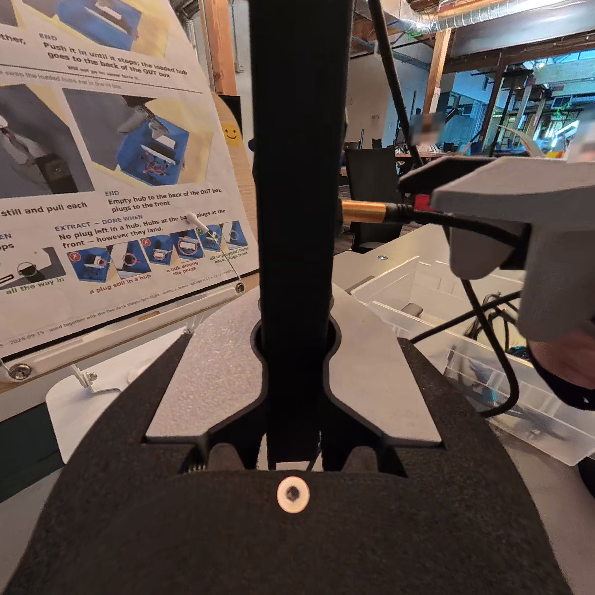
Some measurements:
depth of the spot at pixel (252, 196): 13.5 in
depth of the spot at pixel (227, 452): 2.3 in
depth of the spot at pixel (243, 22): 166.5 in
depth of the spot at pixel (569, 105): 202.2 in
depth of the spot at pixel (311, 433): 4.0 in
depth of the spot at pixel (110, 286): 9.4 in
